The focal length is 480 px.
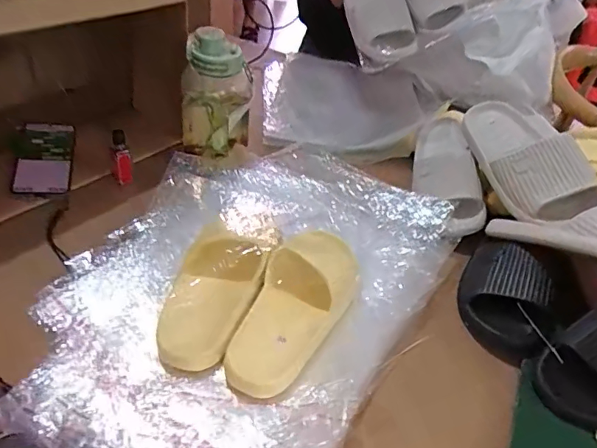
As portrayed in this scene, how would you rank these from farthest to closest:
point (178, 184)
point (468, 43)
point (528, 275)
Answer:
point (468, 43) > point (178, 184) > point (528, 275)

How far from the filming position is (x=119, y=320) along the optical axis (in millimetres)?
542

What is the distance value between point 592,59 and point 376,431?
121.5 cm

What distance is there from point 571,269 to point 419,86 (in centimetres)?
70.7

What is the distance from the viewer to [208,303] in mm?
533

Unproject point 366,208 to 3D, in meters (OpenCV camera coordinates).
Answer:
(0.104, -0.023, 0.734)

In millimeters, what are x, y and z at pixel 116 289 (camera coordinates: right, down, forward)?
(-217, 79, 572)

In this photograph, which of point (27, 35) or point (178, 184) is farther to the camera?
point (27, 35)

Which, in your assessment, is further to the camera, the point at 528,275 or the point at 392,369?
the point at 528,275

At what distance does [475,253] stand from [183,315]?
0.409 m

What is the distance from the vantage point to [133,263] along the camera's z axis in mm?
599

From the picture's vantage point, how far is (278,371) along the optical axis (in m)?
0.505

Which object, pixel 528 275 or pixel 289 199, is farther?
pixel 289 199

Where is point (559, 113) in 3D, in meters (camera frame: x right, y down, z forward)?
(0.597, -0.254, 1.101)

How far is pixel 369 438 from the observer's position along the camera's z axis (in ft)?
1.598

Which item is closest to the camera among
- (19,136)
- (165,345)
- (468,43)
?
(165,345)

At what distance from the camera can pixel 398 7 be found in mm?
957

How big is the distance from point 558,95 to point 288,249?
855mm

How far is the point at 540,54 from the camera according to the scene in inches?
41.64

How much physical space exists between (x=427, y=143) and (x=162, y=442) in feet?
2.102

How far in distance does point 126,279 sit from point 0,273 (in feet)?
0.694

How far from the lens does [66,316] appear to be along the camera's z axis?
53.8cm

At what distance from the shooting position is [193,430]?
45.9 cm
